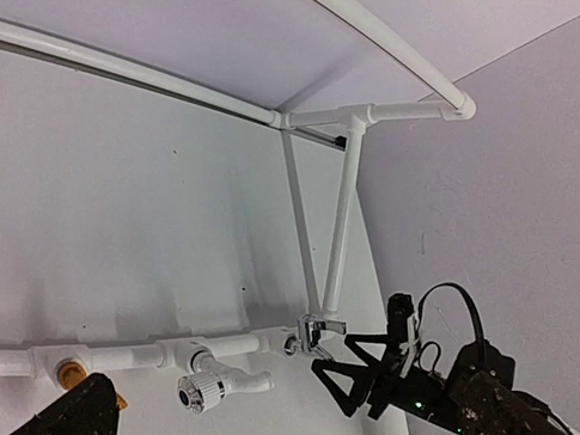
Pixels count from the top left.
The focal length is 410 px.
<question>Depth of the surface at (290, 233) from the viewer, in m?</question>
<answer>About 0.704 meters</answer>
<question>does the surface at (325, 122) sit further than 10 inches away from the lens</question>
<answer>Yep</answer>
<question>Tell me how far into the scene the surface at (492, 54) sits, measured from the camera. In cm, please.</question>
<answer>About 72.4 centimeters</answer>
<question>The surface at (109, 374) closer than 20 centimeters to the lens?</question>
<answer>Nope</answer>
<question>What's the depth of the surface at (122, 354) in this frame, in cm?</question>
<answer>About 40.0 centimeters</answer>
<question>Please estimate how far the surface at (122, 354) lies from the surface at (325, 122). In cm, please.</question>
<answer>About 50.7 centimeters</answer>
